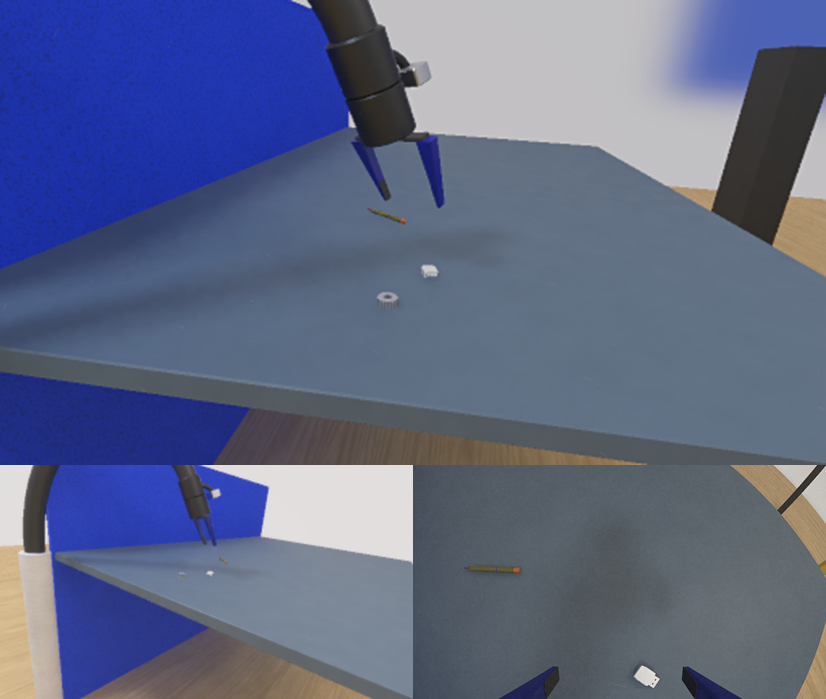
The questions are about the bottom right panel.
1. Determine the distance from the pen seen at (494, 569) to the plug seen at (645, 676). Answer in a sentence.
The Euclidean distance from the pen seen at (494, 569) to the plug seen at (645, 676) measures 25.6 centimeters.
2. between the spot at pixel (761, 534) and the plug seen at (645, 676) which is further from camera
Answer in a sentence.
Between the spot at pixel (761, 534) and the plug seen at (645, 676), the more distant from the lens is the spot at pixel (761, 534).
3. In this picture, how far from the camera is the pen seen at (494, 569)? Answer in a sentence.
From where the picture was taken, the pen seen at (494, 569) is about 25.0 centimeters away.
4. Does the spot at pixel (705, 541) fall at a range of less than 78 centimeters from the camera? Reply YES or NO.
YES
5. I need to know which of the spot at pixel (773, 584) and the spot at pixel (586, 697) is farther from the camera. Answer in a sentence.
Comparing the spot at pixel (586, 697) and the spot at pixel (773, 584), the more distant object is the spot at pixel (773, 584).
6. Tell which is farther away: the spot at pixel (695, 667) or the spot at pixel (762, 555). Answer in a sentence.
For the spot at pixel (695, 667) versus the spot at pixel (762, 555), the deeper object is the spot at pixel (762, 555).
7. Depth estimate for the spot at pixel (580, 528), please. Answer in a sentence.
The range from the camera to the spot at pixel (580, 528) is 30.7 centimeters.
